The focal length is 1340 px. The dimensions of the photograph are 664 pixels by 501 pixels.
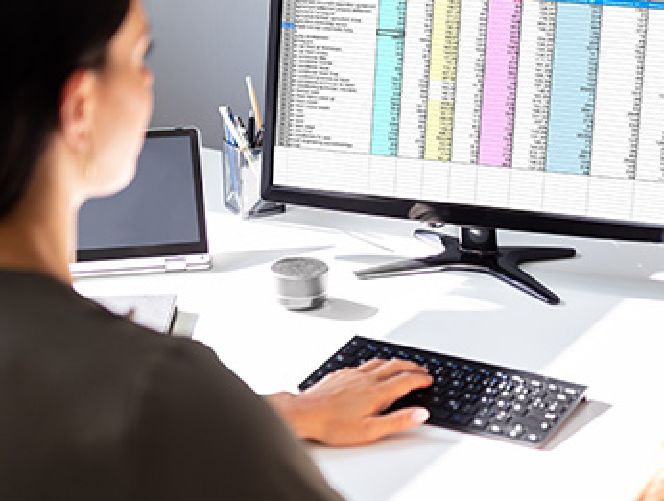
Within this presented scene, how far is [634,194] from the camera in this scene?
1.78 m

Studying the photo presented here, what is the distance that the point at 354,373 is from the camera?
1529 millimetres

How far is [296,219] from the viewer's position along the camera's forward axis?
2.12m

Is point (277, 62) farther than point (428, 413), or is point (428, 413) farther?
point (277, 62)

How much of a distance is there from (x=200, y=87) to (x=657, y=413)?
1422 mm

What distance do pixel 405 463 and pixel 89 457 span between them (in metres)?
0.57

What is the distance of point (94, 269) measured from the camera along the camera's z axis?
1.92m

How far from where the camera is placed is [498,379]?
1.54 metres

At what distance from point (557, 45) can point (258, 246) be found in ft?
1.79

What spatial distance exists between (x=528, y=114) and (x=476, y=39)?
0.12 metres

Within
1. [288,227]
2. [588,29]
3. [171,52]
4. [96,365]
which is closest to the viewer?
[96,365]

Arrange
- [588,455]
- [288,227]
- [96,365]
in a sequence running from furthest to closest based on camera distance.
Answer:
[288,227] > [588,455] > [96,365]

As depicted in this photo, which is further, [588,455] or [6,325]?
[588,455]

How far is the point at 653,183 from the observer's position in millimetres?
1764

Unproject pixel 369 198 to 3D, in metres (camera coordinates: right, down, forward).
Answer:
(0.05, -0.07, 1.91)

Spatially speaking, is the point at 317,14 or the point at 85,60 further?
the point at 317,14

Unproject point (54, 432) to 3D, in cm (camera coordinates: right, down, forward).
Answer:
(-18, 12, 91)

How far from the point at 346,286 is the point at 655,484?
68 cm

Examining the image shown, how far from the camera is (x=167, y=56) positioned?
2679 mm

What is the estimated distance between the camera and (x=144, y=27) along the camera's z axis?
104 cm

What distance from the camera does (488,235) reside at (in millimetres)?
1916

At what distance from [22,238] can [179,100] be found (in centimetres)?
177

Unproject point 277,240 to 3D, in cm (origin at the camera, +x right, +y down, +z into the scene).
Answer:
(-8, -1, 203)
